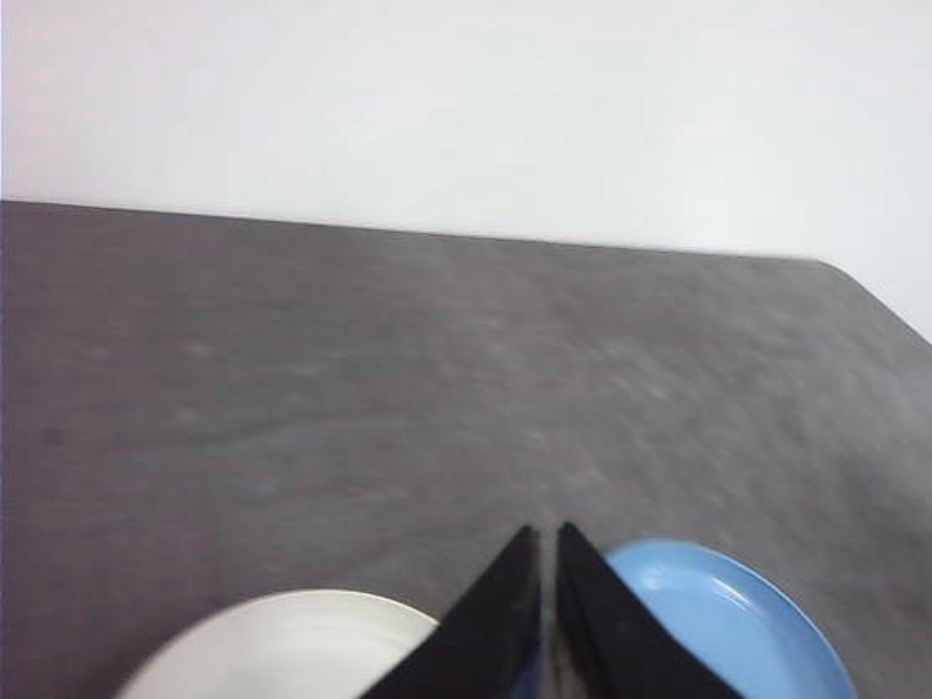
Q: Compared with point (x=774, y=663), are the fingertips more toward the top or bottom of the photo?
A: top
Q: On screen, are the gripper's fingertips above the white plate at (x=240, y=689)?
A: yes
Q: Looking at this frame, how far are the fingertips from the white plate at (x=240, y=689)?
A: about 13.6in
